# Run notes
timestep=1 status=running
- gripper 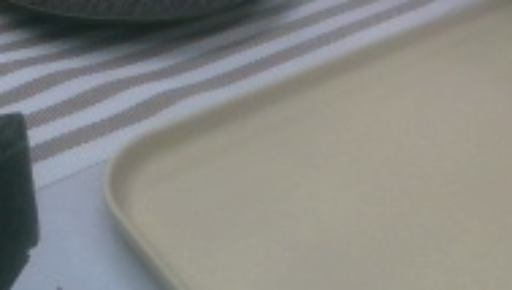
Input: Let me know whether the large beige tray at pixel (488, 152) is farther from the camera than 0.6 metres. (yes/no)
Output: no
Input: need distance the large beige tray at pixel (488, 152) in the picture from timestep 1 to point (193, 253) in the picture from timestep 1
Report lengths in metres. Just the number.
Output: 0.145
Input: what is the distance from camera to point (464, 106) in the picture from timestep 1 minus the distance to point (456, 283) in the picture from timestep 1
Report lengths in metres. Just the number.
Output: 0.086
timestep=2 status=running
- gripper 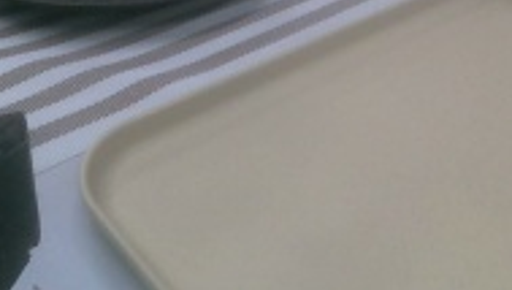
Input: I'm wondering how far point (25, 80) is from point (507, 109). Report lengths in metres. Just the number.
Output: 0.225
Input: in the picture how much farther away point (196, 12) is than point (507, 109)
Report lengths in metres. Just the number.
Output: 0.060
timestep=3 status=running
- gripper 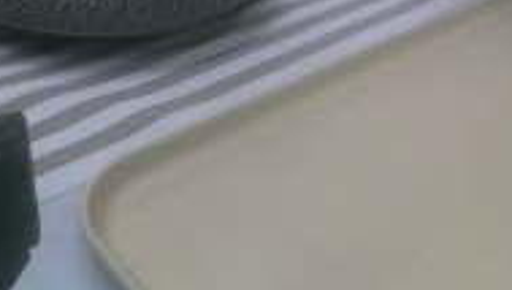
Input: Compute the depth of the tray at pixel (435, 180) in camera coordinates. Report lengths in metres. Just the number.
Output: 0.255
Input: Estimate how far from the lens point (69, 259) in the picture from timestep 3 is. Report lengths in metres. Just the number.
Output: 0.212
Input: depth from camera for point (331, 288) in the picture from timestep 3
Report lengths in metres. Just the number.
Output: 0.208
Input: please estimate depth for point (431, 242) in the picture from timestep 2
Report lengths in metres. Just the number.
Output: 0.210
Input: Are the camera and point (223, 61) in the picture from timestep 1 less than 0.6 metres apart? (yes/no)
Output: yes
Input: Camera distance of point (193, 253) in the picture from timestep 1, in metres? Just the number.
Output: 0.209
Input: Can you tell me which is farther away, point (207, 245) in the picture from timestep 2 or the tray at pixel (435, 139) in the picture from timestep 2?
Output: tray at pixel (435, 139) in the picture from timestep 2
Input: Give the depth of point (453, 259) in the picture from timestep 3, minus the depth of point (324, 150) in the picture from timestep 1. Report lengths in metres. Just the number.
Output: -0.038
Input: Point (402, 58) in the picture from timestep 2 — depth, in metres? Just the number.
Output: 0.300
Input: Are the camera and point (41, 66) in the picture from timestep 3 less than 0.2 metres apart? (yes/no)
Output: no
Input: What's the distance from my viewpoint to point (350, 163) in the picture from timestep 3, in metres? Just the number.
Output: 0.260
